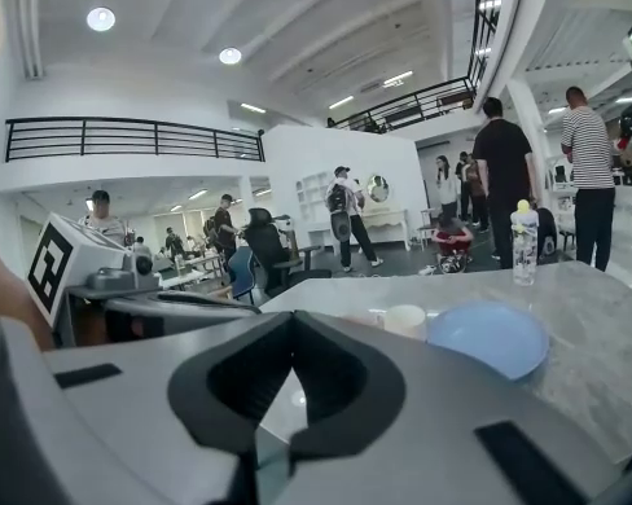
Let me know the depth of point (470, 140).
385 centimeters.
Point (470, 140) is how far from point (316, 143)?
405 centimeters.
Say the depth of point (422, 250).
330 centimeters.
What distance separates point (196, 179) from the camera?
378 centimeters.
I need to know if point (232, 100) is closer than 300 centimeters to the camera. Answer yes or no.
No.
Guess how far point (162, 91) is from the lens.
274 centimeters.
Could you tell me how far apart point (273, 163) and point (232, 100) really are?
222 centimeters.
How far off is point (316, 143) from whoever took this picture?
415 centimeters.
